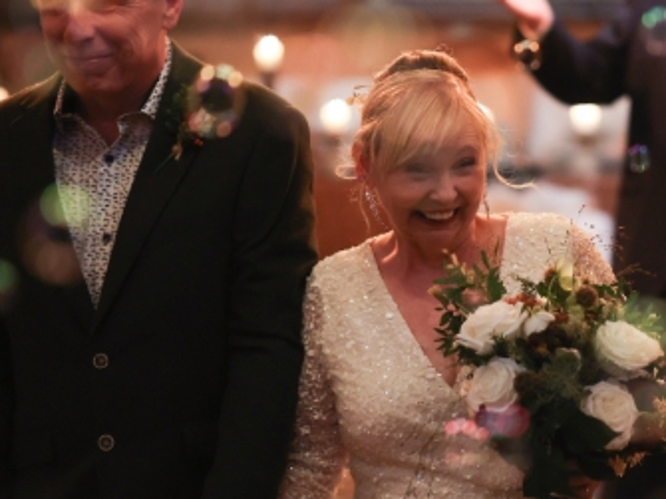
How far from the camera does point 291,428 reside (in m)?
2.77

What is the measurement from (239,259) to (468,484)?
55cm

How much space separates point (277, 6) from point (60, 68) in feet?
15.4

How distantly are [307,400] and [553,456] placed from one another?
0.53 meters

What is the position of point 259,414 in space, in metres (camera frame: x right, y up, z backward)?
(-0.12, -0.27, -2.70)

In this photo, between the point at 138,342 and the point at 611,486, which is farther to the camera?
the point at 611,486

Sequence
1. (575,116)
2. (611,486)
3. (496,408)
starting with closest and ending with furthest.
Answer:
(496,408), (611,486), (575,116)

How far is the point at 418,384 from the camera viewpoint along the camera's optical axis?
2.81 metres

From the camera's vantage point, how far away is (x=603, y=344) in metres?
2.53

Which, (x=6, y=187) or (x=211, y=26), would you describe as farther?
(x=211, y=26)

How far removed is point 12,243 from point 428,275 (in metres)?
0.72

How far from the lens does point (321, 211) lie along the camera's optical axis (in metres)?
6.55

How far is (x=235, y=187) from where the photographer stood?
2.76 m

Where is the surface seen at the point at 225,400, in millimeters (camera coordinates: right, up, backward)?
(-177, -250, -2727)

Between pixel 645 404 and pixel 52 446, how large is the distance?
3.26 ft

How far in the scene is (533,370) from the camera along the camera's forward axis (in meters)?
2.54

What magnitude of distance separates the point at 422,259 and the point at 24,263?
27.3 inches

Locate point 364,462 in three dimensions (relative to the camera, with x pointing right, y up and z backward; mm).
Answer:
(56, -375, -2887)

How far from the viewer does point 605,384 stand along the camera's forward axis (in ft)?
8.24

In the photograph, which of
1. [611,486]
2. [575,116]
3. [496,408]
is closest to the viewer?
[496,408]

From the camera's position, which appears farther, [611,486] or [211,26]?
[211,26]

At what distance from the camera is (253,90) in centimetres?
283

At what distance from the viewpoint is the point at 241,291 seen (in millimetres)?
2773
